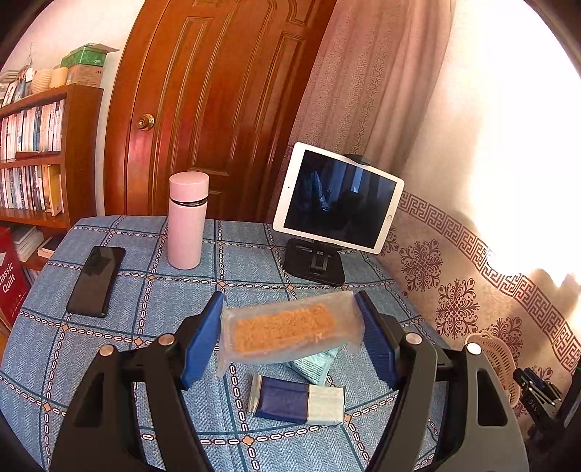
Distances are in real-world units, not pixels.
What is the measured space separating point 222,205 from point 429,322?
89.3 centimetres

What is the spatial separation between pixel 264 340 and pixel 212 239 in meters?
0.409

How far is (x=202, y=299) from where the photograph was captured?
32.6 cm

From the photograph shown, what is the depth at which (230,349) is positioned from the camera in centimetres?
9.7

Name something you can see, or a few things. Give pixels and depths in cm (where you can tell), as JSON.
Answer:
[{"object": "black phone", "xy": [96, 281]}, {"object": "blue checked tablecloth", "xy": [82, 358]}, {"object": "black stand", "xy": [303, 261], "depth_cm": 48.9}, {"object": "bookshelf", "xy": [36, 156]}, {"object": "mint-green packet", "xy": [313, 367], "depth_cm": 25.6}, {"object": "navy-and-white packet", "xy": [298, 399], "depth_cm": 21.3}]

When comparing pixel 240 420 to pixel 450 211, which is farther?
pixel 450 211

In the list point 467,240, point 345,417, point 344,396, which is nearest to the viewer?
point 345,417

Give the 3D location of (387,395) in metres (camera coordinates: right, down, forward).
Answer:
(0.146, 0.232, 0.244)

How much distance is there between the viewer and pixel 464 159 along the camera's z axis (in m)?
0.355

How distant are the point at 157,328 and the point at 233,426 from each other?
164 mm

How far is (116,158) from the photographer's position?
0.706 metres

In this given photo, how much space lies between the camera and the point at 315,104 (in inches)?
24.24

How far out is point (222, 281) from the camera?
0.374 meters

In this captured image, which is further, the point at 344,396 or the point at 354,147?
the point at 354,147

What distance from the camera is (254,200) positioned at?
3.247 ft

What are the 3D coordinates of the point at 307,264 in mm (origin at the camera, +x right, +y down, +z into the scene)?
(40, 57, 483)

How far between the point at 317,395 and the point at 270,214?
0.727m

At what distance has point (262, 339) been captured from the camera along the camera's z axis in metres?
0.099
